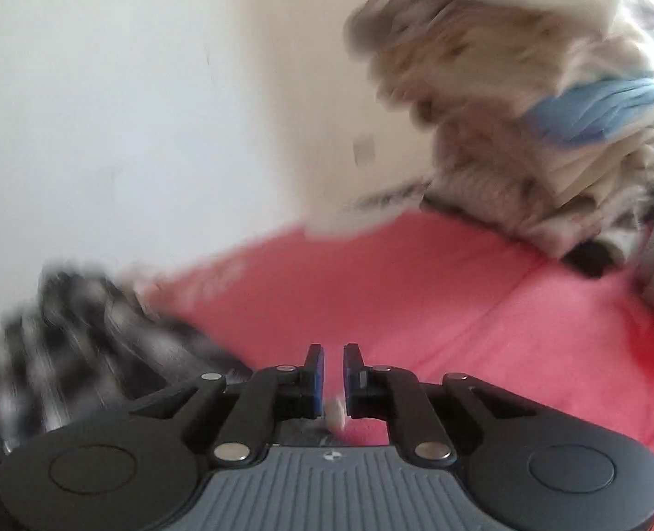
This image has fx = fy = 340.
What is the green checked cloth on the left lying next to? The checked cloth is black and white, not green; it's next to the pink-red fabric.
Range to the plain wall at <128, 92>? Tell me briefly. Roughly 0.714m from the viewpoint.
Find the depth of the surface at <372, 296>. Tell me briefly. The depth is 0.214m.
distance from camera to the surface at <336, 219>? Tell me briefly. Approximately 0.319m.
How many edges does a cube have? 12 edges
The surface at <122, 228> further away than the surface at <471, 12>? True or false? true
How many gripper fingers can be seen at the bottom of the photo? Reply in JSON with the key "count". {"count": 2}
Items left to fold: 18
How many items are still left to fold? 18 items
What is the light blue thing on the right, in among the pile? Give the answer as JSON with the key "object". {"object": "folded cloth"}
